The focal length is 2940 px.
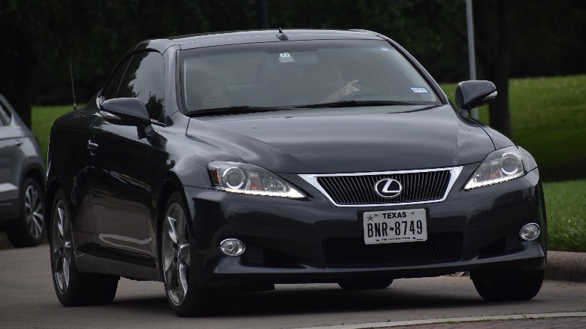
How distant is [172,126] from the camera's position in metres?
17.1

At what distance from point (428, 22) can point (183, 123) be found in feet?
147

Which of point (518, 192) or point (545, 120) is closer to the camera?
point (518, 192)

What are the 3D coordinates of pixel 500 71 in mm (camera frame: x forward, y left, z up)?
(58875, -4158, 1857)

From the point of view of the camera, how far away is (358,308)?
16844 mm

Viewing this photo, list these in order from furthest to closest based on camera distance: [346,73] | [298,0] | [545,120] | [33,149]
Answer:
[545,120] > [298,0] > [33,149] > [346,73]

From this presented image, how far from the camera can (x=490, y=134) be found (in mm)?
16391

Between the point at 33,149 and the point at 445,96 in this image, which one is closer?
the point at 445,96

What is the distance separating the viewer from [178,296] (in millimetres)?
16328

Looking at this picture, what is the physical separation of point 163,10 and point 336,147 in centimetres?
4207

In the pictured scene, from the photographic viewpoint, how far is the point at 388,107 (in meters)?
17.6

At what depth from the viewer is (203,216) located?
15.4m

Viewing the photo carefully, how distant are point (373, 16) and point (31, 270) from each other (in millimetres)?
29159

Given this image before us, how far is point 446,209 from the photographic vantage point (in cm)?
1526

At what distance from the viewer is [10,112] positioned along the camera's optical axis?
35.8m

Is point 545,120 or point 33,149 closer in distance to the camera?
point 33,149

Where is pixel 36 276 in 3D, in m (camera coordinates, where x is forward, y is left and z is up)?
(26.44, 2.31, -1.00)

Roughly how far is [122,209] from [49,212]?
3.28 m

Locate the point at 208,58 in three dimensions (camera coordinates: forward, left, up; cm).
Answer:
(1820, 52, 65)

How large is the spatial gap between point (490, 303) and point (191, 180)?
2273 mm

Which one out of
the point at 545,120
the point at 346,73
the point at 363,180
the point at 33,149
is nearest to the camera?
the point at 363,180

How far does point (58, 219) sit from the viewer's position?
67.5 feet

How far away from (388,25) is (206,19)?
12.3 feet
